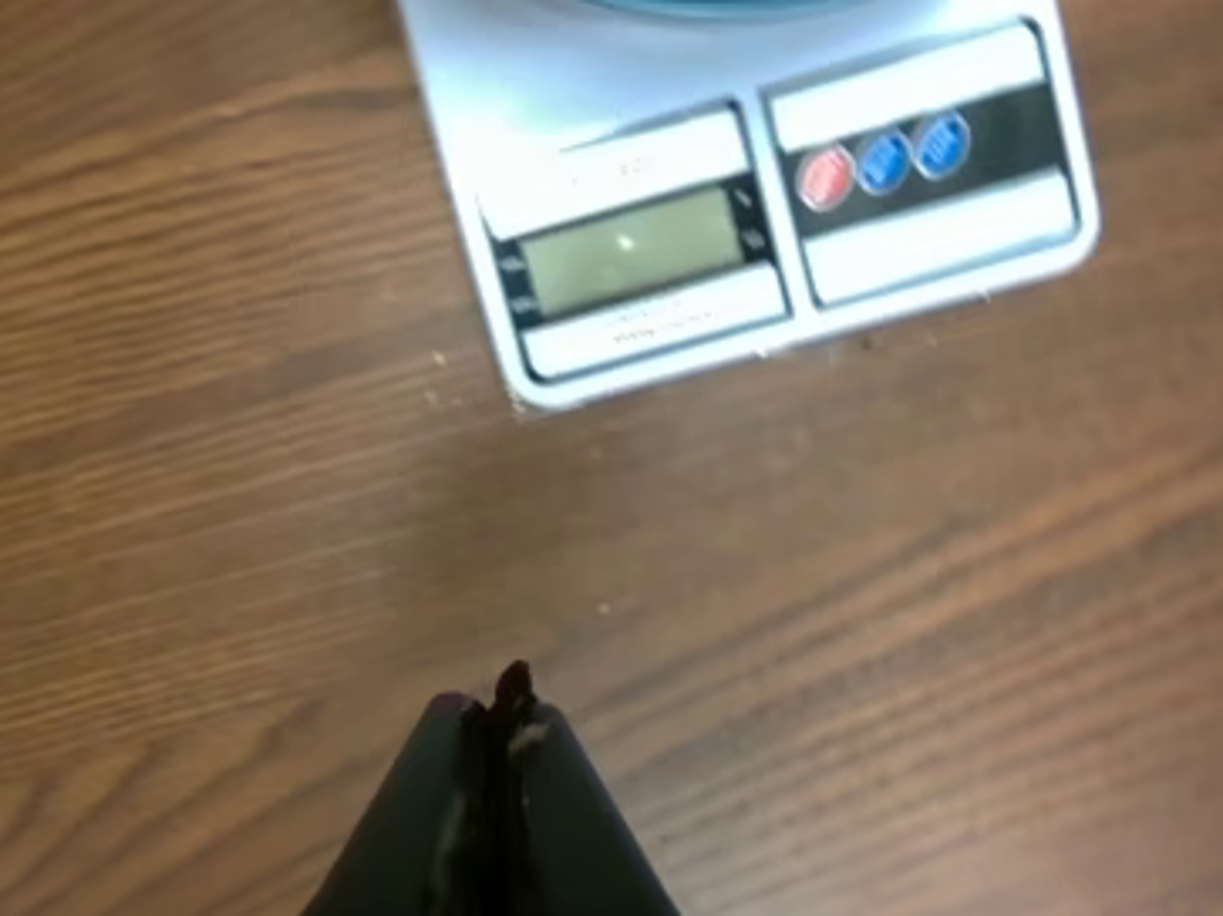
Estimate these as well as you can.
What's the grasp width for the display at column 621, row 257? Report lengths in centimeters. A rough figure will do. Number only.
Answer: 2
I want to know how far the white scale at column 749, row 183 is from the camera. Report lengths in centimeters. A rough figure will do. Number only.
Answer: 27
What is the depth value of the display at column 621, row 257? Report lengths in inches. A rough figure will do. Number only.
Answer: 11
